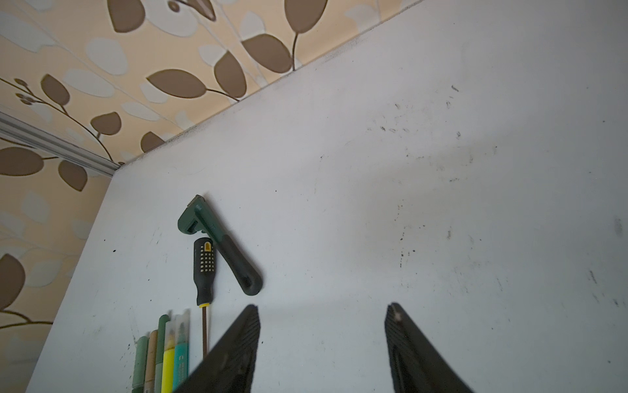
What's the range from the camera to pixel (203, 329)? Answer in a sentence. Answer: The camera sees pixel (203, 329) at a depth of 29.7 cm.
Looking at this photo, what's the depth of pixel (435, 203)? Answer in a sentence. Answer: The estimated depth of pixel (435, 203) from the camera is 24.0 cm.
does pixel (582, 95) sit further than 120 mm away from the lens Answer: yes
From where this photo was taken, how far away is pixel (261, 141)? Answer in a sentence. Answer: The camera is separated from pixel (261, 141) by 41.4 cm.
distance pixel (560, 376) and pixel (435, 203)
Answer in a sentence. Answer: Pixel (560, 376) and pixel (435, 203) sit about 14.7 cm from each other.
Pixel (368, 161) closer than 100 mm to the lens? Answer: no
